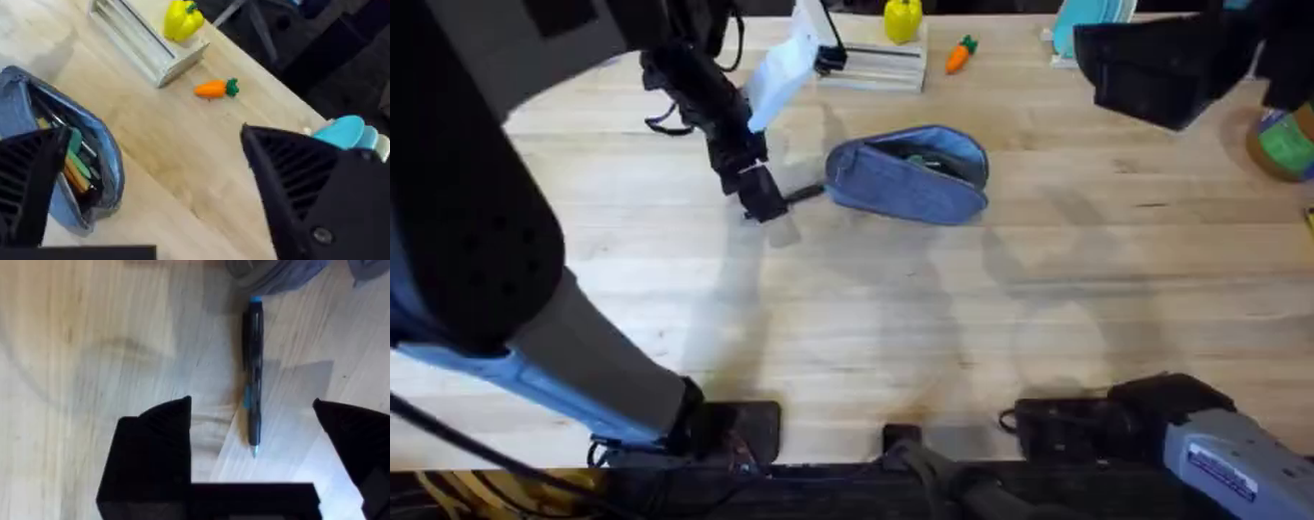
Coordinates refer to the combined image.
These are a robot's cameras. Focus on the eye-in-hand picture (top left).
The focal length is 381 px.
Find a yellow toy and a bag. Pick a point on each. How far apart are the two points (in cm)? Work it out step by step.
Yellow toy: at (181, 20), depth ~ 57.4 cm
Bag: at (110, 161), depth ~ 47.7 cm
Offset across the image ~ 22.2 cm
Depth offset = 57.4 - 47.7 = 9.7 cm
Total distance = sqrt(offset across the image**2 + depth offset**2) = sqrt(22.2**2 + 9.7**2) = 24.2 cm
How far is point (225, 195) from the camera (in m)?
0.581
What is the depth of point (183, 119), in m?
0.621
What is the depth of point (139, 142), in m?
0.582
